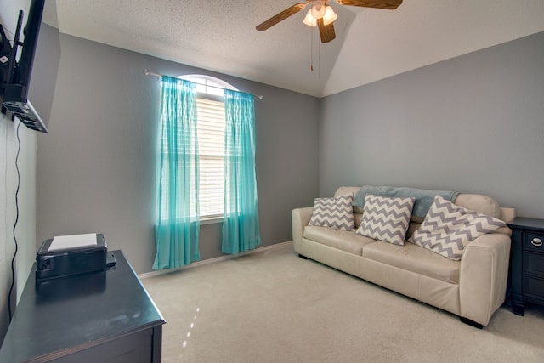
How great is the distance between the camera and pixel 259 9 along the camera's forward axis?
8.36ft

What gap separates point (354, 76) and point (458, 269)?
2860 mm

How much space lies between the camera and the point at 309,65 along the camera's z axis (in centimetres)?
363

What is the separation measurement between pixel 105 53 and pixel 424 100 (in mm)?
3689

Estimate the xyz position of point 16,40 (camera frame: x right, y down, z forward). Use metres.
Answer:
(-0.99, -0.55, 0.98)

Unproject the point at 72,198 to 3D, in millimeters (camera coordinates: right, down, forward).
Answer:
(-1939, 165, 2451)

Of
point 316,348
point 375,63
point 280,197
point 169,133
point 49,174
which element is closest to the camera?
point 316,348

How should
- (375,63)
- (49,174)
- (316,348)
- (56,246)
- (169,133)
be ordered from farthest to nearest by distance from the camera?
1. (375,63)
2. (169,133)
3. (49,174)
4. (316,348)
5. (56,246)

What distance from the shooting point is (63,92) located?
7.88ft

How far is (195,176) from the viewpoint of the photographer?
10.1 ft

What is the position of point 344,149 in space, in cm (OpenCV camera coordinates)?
(118, -53, 411)

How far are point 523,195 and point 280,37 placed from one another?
3.06 metres

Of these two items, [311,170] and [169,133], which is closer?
[169,133]

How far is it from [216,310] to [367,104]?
3380 mm

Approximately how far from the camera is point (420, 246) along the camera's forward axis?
2.56 m

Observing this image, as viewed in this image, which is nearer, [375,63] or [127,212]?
[127,212]

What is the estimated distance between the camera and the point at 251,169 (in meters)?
3.54

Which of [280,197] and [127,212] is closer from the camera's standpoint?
[127,212]

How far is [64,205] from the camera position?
7.91ft

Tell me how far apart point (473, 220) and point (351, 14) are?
2568 millimetres

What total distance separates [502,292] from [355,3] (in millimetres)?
2601

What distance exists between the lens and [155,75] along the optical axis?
2842mm

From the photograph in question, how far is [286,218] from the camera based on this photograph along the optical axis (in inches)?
161
